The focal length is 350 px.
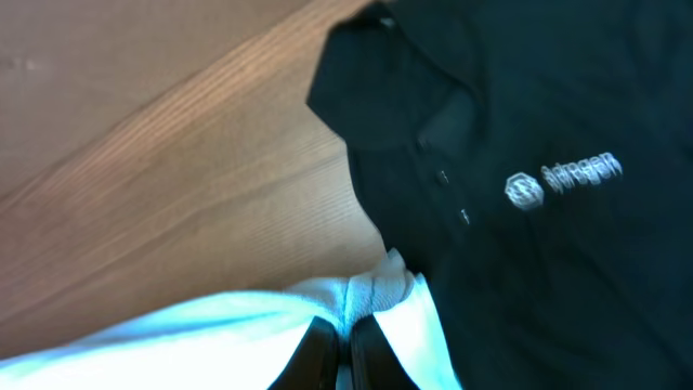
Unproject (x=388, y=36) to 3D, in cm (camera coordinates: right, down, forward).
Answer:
(4.3, -15.1, 33.5)

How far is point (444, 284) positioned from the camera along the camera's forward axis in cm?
30.2

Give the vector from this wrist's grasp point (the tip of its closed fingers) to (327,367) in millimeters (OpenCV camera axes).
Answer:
(-3, -4, -33)

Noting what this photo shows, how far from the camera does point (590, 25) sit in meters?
0.283

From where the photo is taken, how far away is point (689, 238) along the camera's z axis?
256mm

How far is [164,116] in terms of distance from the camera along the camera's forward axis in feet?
1.403

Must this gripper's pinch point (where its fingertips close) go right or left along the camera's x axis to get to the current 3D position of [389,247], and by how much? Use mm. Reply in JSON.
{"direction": "right", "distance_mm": 44}

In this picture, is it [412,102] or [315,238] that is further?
[315,238]

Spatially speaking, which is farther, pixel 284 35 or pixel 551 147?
pixel 284 35

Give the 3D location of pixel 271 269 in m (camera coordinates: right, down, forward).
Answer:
(-0.076, 0.080, 0.373)

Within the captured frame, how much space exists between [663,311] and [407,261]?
0.190 m

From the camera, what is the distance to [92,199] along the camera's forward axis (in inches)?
17.89

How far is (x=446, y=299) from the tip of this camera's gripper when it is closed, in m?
0.231

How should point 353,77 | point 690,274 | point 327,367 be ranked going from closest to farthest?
point 327,367 < point 690,274 < point 353,77

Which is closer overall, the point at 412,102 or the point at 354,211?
the point at 412,102

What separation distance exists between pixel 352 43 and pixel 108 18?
21.7 cm

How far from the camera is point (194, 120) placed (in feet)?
1.357

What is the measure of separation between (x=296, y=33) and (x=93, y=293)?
1.340 feet

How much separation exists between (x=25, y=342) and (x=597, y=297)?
673mm

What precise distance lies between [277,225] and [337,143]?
0.107m

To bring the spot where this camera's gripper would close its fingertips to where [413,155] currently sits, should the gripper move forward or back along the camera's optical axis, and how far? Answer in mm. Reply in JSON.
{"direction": "forward", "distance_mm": 221}

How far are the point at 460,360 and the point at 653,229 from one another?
0.590ft

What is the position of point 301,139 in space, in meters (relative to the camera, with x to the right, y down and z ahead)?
(-0.044, -0.057, 0.371)

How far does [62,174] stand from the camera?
1.553ft

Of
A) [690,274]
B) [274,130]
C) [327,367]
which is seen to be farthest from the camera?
[274,130]

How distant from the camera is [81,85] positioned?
0.357 m

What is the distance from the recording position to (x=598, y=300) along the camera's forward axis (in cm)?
26.9
